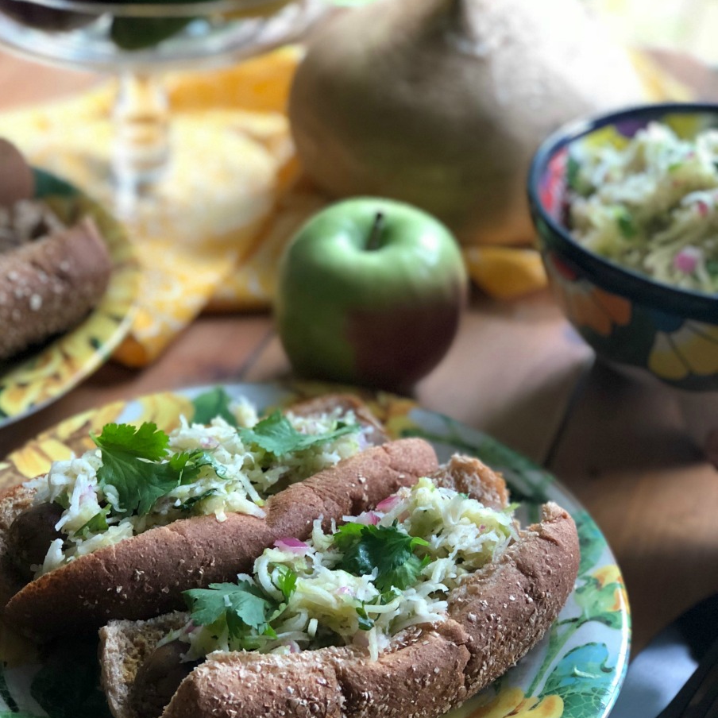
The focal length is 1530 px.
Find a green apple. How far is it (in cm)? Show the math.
Location: (371, 293)
Edge pixels: (297, 372), (438, 221)
Size in the image = √((438 − 297)² + (372 − 221)²) = 207 px
Actual size ≈ 8.2 cm
Depth = focal length × actual size ÷ size in the image = 1530 × 8.2 ÷ 207 = 60.6 cm
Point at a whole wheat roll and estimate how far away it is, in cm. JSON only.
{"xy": [337, 683], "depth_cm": 45.5}
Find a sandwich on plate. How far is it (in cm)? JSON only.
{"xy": [341, 633], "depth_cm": 47.0}
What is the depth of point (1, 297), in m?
0.588
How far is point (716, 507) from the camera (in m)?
0.588
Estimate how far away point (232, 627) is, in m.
0.462
